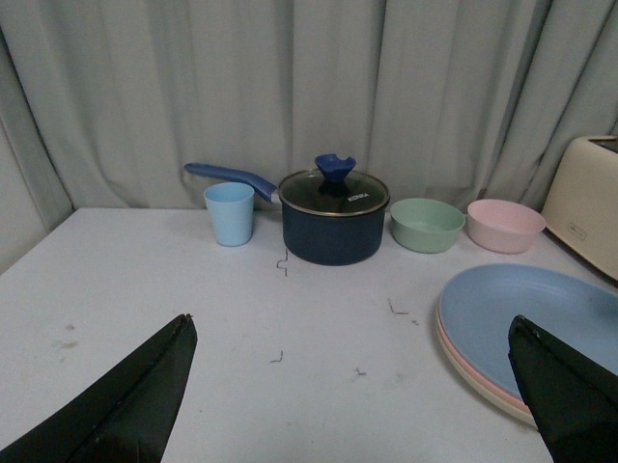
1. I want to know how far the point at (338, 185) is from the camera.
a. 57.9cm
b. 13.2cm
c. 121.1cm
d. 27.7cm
a
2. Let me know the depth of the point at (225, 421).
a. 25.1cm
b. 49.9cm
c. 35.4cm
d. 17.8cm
c
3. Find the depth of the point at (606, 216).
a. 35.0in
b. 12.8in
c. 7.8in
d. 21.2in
d
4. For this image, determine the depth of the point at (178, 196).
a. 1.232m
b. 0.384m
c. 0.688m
c
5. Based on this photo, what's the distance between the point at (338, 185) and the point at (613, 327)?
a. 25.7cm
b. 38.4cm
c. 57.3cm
b
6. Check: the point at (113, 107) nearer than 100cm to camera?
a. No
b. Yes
b
